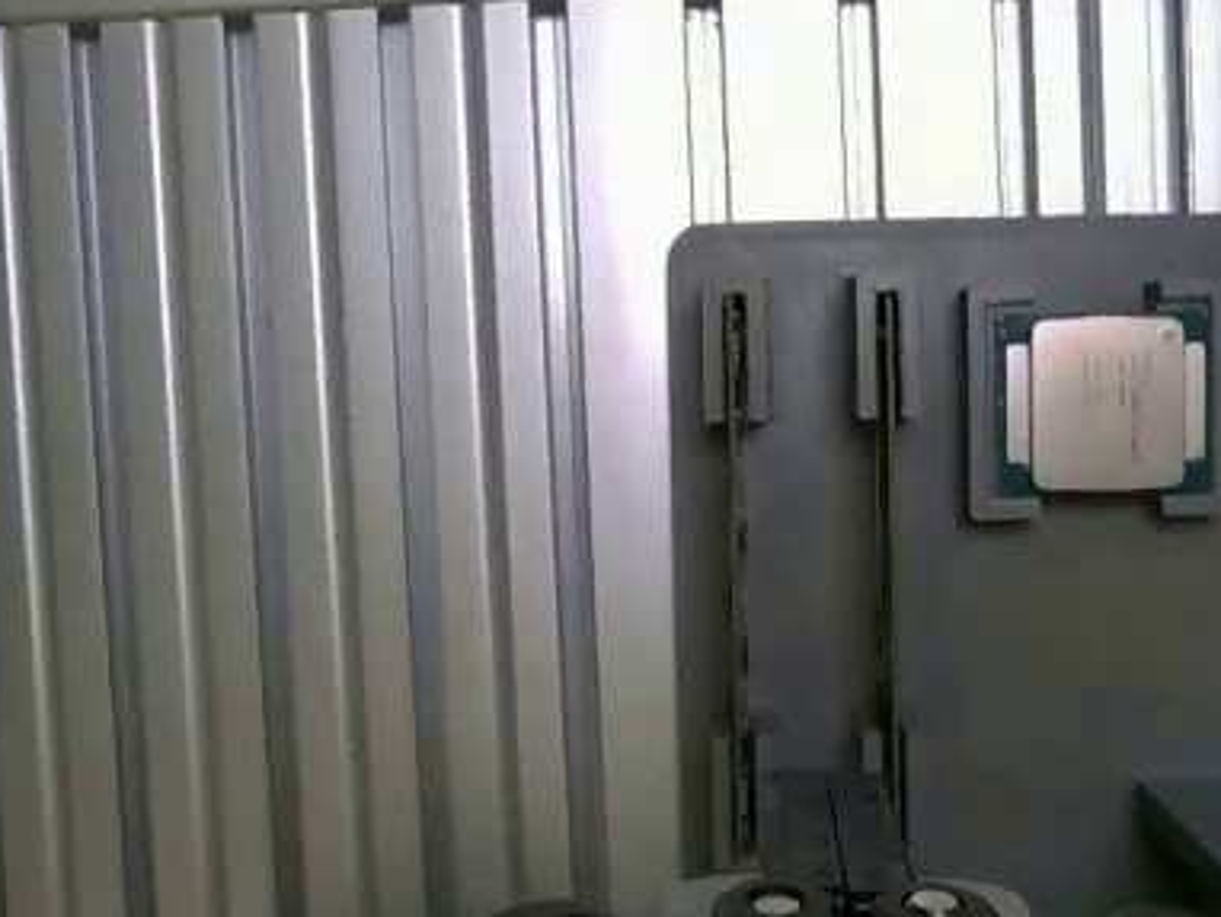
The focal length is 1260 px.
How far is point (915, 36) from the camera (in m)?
0.323
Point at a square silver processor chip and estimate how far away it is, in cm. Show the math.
Position in the image: (1110, 407)
Edges: (1110, 317), (1110, 490)
Span in the image = 490 − 317 = 173 px
Physical span ≈ 4.2 cm
Depth = focal length × physical span ÷ span in the image = 1260 × 4.2 ÷ 173 = 30.6 cm
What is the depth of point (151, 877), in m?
0.332
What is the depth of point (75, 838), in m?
0.330
